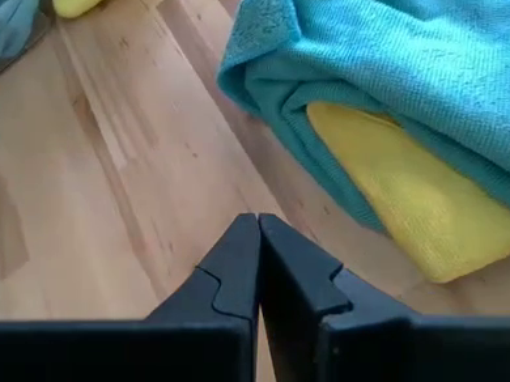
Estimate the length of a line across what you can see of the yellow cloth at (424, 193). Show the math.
Physical size ≈ 4.2 cm
Opposite edges: (394, 237), (445, 164)
Size in pixels = √((445 - 394)² + (237 - 164)²) = 89 px
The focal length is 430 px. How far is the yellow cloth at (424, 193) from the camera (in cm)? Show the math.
Distance from the camera = focal length · physical size / size in pixels = 430 · 4.2 / 89 = 20.3 cm
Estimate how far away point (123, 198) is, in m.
0.303
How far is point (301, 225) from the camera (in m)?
0.245
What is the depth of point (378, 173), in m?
0.214
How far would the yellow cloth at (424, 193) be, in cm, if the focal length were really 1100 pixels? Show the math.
Distance from the camera = focal length · physical size / size in pixels = 1100 · 4.2 / 89 = 51.9 cm
